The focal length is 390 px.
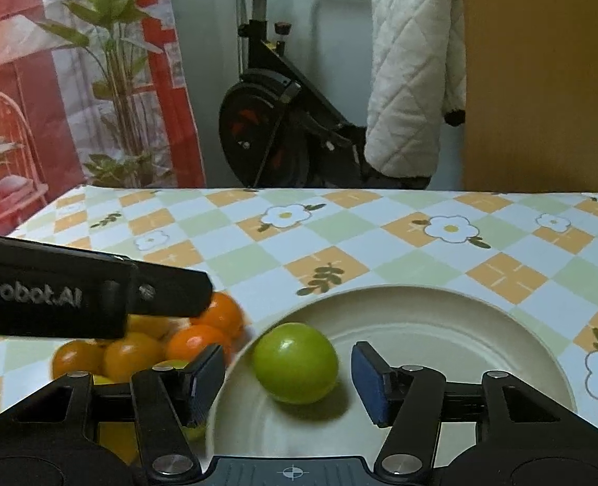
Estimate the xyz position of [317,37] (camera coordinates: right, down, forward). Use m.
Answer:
(0.072, -0.779, 1.337)

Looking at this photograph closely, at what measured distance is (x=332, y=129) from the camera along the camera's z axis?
91.4cm

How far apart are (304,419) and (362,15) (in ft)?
4.36

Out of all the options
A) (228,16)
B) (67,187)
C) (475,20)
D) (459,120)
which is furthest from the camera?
(228,16)

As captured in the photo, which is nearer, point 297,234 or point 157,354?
point 157,354

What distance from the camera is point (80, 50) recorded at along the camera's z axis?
0.84 metres

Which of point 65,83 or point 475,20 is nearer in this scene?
point 475,20

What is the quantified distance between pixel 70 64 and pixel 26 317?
1.06 meters

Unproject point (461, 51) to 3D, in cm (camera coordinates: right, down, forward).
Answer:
(31.5, -37.3, 64.5)

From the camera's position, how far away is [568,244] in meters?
0.32

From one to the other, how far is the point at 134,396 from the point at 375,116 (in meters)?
0.79

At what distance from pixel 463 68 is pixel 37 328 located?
789 mm

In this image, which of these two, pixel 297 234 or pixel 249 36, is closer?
pixel 297 234

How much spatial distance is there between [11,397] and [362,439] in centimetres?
26.9

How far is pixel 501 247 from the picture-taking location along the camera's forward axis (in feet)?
1.09

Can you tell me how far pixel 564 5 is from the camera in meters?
0.35

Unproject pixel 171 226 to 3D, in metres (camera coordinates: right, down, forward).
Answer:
(-0.153, -0.021, 0.453)

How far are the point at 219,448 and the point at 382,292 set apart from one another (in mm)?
148

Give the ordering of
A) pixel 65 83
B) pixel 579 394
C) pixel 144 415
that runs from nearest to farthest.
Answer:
pixel 144 415
pixel 579 394
pixel 65 83

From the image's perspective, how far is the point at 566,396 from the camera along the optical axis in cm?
16.2

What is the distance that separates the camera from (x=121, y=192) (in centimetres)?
58.3

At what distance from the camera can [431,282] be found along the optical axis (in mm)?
304

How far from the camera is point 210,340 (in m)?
0.23
